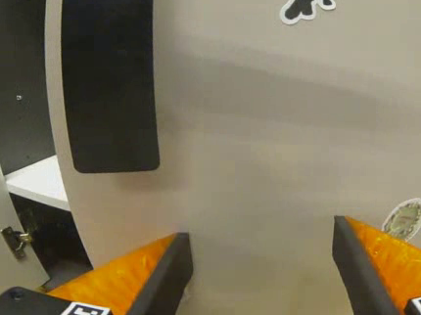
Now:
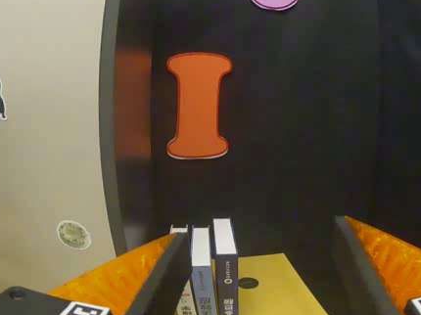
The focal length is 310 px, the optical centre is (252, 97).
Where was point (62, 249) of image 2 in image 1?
hidden
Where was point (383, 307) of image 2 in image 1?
on the gripper
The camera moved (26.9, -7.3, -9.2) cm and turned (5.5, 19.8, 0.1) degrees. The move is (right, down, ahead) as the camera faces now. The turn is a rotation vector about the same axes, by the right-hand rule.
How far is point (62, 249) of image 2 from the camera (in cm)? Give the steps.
Match in image 1: hidden, so can't triangulate
Estimated depth: about 29.1 cm
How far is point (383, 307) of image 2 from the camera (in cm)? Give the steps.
Match in image 1: it moves with the camera, so can't triangulate
Estimated depth: about 6.7 cm
